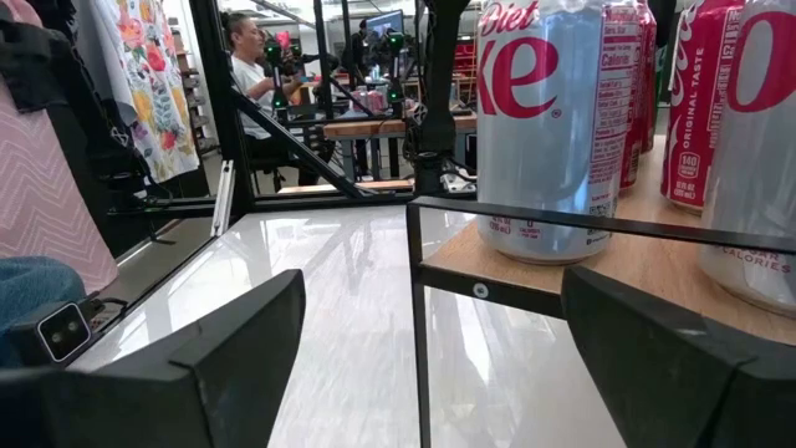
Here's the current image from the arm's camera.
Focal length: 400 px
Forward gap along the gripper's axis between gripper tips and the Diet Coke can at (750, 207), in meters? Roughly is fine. 0.04 m
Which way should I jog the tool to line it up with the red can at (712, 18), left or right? Right
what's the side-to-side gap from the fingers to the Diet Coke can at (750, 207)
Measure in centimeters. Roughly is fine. Right 12 cm
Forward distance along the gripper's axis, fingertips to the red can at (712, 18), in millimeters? 133 mm
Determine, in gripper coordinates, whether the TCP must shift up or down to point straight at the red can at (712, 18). Up
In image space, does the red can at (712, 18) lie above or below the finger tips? Above
